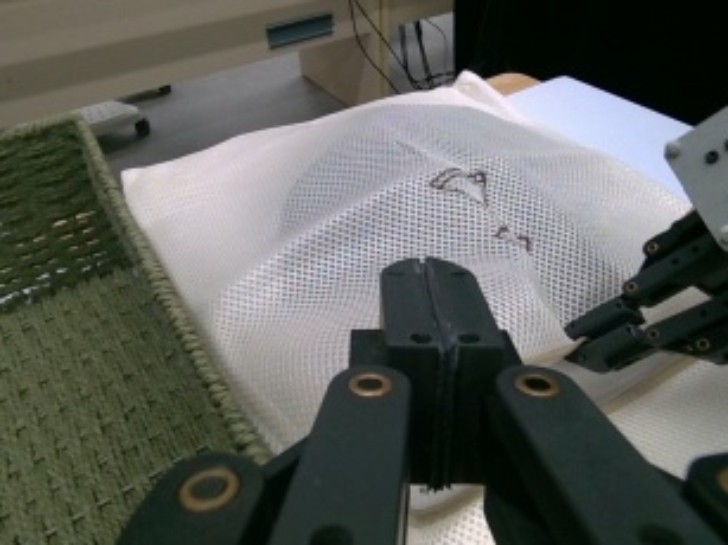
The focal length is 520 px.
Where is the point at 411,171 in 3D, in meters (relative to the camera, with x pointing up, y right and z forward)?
(0.065, 0.031, 0.331)

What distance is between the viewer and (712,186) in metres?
0.188

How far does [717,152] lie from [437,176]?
0.162m

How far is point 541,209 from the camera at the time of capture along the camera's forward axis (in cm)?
32.9

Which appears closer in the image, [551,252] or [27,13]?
[551,252]

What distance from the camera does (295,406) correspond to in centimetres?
24.1

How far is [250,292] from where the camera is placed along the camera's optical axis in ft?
0.977

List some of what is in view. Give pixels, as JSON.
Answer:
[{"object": "mesh bag", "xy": [366, 238]}]

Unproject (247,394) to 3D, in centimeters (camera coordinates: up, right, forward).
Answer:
(-6.3, -6.0, 26.8)

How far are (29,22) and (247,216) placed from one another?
110.7 centimetres

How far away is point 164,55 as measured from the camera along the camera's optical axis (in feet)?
4.333

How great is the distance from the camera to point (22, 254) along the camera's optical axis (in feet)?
1.134

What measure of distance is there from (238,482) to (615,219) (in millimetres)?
366

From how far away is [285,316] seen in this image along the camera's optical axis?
28.0cm

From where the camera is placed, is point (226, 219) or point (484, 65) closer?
point (226, 219)

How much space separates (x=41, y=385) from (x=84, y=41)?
117.7 cm

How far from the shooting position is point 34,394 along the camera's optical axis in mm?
302

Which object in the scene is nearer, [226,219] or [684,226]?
[684,226]
